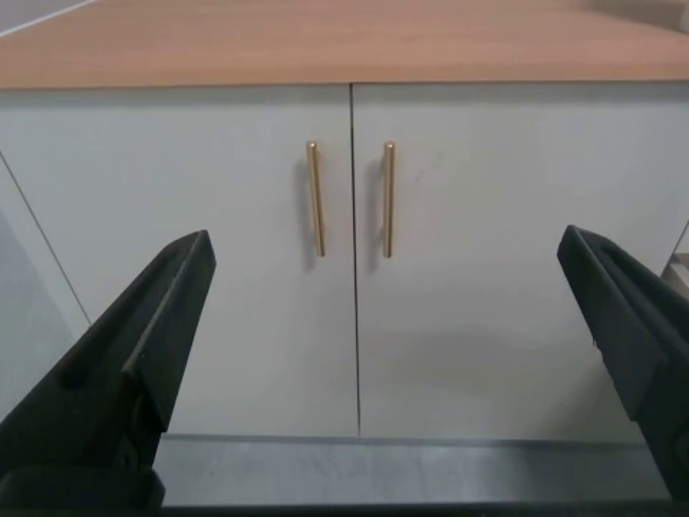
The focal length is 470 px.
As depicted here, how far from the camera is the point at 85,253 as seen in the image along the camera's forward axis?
0.635 meters

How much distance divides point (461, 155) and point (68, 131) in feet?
1.430

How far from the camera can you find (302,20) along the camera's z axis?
0.656 metres

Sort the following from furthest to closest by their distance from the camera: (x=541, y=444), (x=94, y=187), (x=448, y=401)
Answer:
(x=541, y=444) → (x=448, y=401) → (x=94, y=187)

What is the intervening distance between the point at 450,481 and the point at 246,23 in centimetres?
90.7

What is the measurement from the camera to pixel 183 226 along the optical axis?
59.5 cm

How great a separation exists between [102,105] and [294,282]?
30.9 centimetres

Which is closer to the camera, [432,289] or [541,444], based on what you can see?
[432,289]

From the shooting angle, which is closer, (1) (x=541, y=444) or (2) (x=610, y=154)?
(2) (x=610, y=154)

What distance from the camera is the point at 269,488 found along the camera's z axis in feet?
3.140

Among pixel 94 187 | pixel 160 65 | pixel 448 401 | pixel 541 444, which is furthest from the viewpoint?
pixel 541 444

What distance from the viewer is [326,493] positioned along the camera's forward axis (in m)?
0.946

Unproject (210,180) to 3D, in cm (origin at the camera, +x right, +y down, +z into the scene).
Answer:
(-15.7, -9.1, 55.1)

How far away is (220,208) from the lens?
0.577m

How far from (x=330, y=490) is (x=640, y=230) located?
749 millimetres

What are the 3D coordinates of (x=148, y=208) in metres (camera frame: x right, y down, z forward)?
(-0.242, -0.061, 0.583)

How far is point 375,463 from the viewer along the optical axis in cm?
98.2

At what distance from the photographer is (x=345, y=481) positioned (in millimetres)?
960

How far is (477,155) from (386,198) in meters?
0.110

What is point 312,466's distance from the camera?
0.985 meters

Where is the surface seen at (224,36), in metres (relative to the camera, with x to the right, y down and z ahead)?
(-0.148, -0.275, 0.583)

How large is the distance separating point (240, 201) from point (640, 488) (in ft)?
3.122

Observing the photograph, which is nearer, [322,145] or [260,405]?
[322,145]
